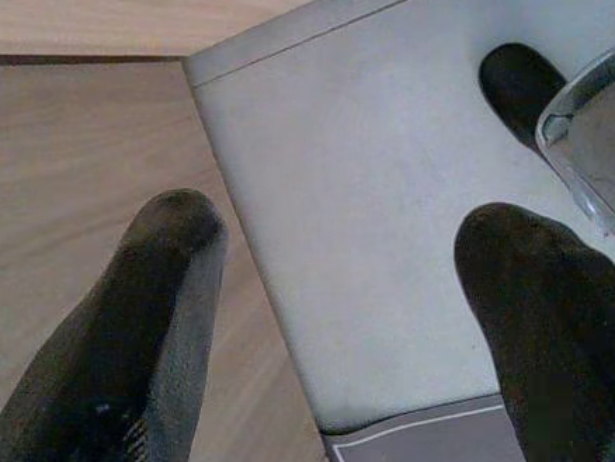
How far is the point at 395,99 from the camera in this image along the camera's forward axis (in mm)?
629

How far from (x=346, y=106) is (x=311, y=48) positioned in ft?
0.25

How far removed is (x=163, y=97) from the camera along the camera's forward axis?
613mm

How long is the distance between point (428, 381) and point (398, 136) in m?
0.30

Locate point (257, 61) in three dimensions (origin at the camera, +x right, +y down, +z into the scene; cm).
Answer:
(-5.9, -20.3, 66.7)

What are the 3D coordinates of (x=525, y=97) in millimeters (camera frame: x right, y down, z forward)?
(213, -131, 548)

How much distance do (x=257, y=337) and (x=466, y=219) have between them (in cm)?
61.1

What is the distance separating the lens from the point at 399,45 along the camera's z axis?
60.9 centimetres

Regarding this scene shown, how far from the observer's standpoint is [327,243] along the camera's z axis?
2.321ft

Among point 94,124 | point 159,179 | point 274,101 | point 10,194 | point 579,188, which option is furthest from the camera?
point 274,101

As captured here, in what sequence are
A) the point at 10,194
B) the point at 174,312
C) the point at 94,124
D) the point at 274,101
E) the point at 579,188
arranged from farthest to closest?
1. the point at 274,101
2. the point at 94,124
3. the point at 10,194
4. the point at 579,188
5. the point at 174,312

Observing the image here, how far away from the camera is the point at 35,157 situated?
1.359 ft

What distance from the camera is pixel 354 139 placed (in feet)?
2.16

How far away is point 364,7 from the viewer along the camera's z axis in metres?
0.61

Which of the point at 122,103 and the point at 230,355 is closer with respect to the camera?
the point at 122,103

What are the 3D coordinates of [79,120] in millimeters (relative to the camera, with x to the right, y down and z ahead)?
(-190, -93, 468)

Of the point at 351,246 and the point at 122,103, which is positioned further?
the point at 351,246

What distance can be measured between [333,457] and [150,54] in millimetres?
560

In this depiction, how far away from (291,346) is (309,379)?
5.1 cm

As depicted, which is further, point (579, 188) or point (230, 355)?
point (230, 355)

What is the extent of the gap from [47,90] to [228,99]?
0.918 ft

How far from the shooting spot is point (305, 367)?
2.511 feet

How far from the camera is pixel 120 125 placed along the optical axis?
52.1 centimetres
